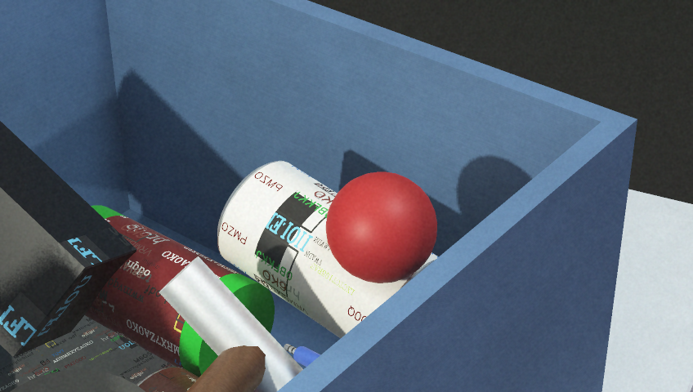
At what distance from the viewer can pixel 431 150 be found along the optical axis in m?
0.81

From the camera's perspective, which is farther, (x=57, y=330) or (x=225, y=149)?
(x=225, y=149)

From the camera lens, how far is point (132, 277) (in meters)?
0.79

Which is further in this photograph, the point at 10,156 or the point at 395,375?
the point at 10,156

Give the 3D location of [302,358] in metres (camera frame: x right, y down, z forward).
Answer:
(-0.022, 0.080, 0.693)

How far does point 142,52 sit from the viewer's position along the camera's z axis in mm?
943

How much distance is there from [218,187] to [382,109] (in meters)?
0.18

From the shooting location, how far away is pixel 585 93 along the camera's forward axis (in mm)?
2569

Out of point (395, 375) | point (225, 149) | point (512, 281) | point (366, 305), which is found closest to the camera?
point (395, 375)

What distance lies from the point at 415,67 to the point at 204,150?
212 mm

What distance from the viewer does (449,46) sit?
2.72 metres

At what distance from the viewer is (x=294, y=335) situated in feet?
3.02

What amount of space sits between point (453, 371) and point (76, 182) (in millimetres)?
415

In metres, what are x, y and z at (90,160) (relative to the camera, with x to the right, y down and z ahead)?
(-0.179, -0.025, 0.987)

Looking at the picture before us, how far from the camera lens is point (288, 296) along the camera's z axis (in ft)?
2.52

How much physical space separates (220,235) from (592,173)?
0.21 metres

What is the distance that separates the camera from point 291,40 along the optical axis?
2.774 feet
